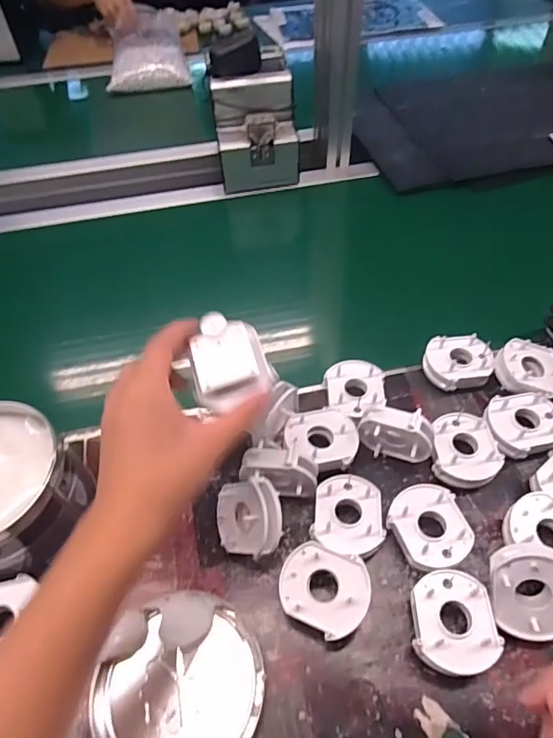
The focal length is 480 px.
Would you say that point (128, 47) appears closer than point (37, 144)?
Yes

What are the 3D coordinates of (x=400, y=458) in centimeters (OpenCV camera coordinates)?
(12.4, 9.0, 48.2)

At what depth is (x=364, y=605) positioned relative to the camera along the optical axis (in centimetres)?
37.7

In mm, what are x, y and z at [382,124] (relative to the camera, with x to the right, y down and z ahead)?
(194, -448, 885)

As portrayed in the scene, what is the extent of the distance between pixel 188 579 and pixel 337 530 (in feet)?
0.453

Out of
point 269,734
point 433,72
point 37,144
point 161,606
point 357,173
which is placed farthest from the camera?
point 37,144

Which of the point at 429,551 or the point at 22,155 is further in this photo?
the point at 22,155

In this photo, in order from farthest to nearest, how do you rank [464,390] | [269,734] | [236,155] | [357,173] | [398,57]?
[398,57], [357,173], [236,155], [464,390], [269,734]

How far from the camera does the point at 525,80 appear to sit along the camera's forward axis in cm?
99.6

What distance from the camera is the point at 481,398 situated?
52.1 cm

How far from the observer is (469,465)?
44.9 centimetres

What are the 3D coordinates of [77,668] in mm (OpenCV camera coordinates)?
(-109, 164, 264)

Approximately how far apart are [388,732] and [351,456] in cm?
21.0

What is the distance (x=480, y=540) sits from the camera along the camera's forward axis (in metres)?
0.436

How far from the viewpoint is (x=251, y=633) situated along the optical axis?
392 millimetres

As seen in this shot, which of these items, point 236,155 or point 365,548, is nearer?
point 365,548

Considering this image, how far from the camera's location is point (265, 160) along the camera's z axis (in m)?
0.753

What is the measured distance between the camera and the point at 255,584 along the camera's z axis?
418mm

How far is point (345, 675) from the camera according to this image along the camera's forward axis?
0.376 meters

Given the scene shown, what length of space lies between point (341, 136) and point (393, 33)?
703 mm

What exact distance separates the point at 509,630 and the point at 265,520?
0.682 ft

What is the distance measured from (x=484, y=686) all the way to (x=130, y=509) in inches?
11.86

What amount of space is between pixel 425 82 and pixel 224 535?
98.0 centimetres
